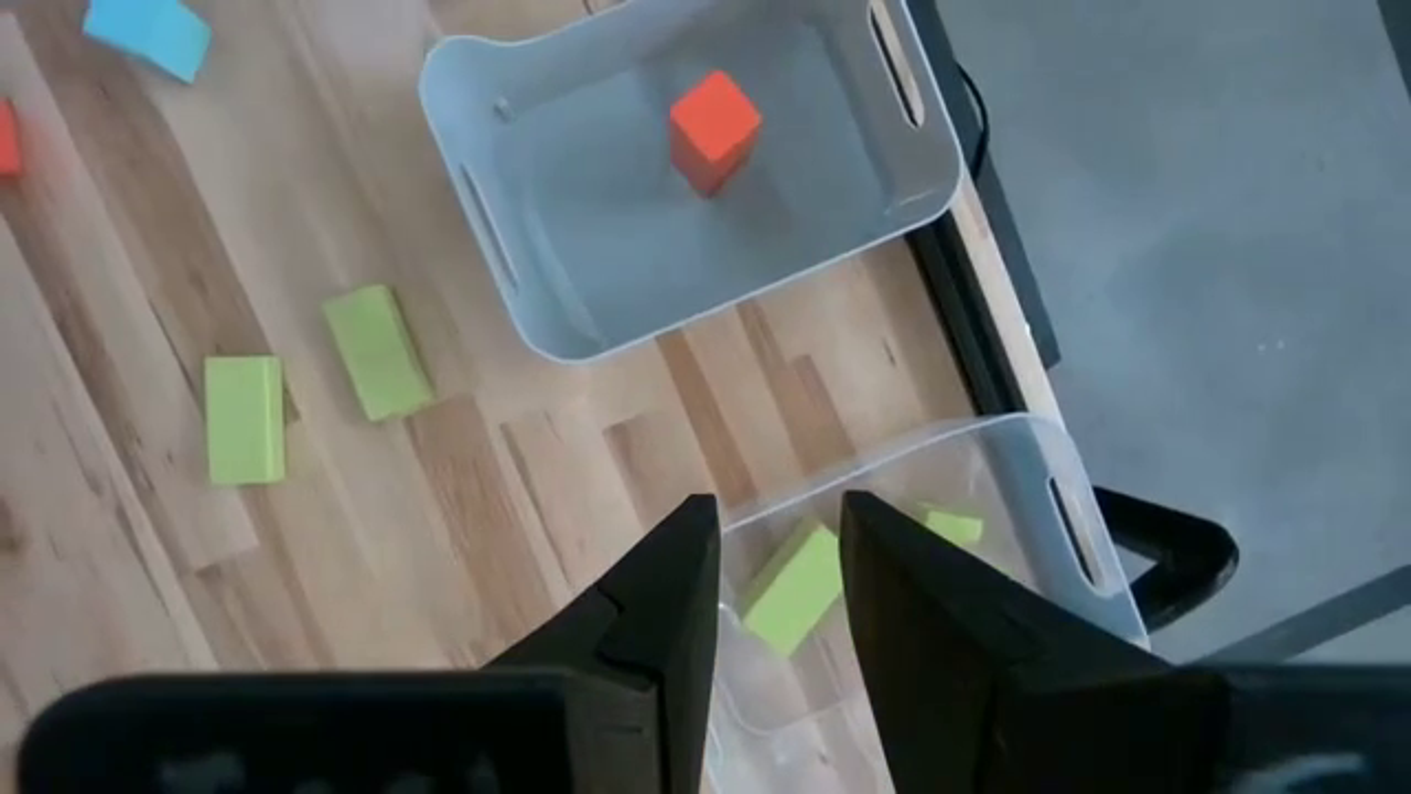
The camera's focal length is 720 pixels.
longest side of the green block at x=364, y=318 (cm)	6.5
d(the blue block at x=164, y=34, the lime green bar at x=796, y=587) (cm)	39.3
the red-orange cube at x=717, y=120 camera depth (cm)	30.6
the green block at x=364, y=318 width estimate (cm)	3.3
